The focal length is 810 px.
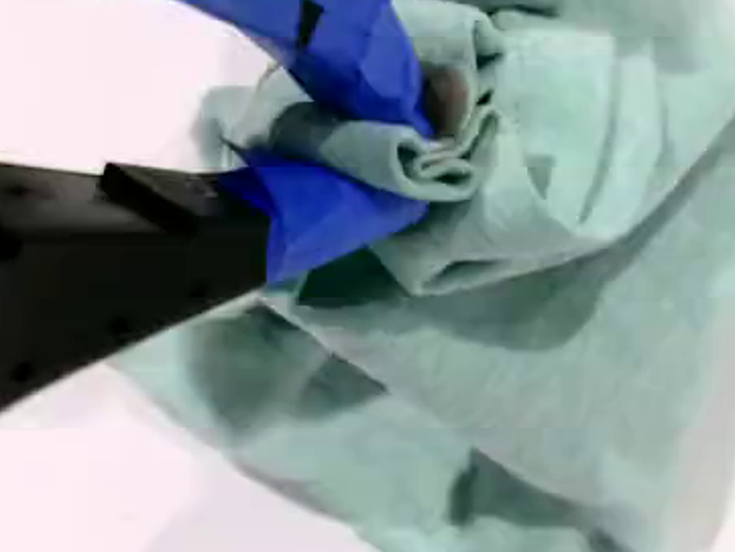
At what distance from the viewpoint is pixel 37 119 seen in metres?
0.295

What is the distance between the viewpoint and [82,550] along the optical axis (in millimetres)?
235

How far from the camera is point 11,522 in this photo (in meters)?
0.261

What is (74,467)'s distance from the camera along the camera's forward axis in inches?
9.58

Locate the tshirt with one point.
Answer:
(609,316)

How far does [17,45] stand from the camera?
0.317 metres
